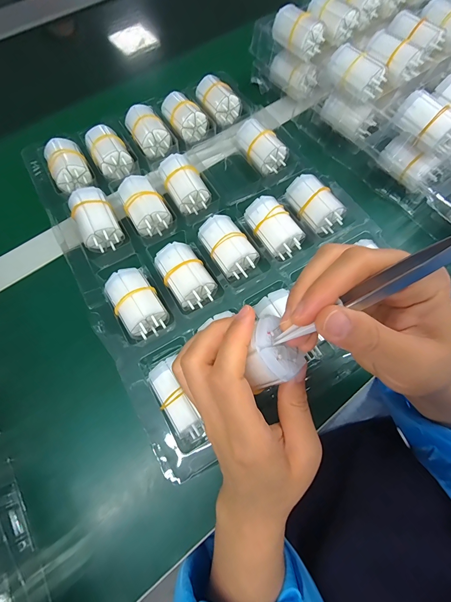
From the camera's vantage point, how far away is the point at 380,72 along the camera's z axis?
1.002ft

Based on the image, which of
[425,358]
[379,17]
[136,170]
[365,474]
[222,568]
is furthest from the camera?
[379,17]

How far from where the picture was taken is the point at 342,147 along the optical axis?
357 millimetres

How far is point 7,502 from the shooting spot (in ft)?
0.72

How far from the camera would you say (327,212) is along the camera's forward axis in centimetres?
28.7

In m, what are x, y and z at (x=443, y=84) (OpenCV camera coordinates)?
(0.224, -0.222, 0.297)

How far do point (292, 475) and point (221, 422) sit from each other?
0.05 metres

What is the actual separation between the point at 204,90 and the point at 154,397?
0.37 metres

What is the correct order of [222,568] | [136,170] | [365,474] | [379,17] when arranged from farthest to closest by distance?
1. [379,17]
2. [136,170]
3. [365,474]
4. [222,568]

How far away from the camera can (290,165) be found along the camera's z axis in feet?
1.11

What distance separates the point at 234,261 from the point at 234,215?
2.19 inches

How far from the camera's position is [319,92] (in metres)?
0.37

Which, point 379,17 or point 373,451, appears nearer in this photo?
point 373,451

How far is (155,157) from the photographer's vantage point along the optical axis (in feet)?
1.16

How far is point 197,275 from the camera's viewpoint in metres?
0.26

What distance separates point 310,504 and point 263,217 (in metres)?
0.29

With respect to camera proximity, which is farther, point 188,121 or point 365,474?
point 188,121

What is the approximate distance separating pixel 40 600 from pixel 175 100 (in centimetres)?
48.4

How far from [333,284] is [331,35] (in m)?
0.39

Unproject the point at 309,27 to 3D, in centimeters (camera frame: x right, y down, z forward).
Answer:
(9.7, -31.3, 33.2)

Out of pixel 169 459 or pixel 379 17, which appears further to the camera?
pixel 379 17

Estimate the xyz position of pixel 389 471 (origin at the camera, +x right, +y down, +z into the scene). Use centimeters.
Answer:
(14.2, 14.8, 25.1)

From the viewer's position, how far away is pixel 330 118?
35.1cm
